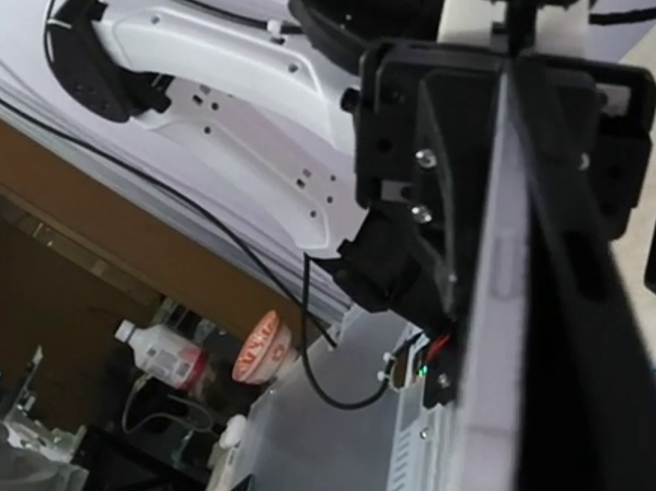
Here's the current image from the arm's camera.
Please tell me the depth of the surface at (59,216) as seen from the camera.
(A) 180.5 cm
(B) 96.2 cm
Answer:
(A)
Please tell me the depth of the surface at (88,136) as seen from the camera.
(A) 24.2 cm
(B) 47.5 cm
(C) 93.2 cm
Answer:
(C)
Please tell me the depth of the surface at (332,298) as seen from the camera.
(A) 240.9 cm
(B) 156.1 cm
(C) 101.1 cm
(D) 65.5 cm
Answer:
(C)
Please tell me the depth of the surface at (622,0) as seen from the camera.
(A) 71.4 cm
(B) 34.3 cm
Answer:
(A)
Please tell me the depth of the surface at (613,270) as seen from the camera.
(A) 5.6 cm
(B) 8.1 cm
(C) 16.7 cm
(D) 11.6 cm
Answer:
(D)
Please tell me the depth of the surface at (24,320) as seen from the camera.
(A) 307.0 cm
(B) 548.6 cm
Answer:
(B)
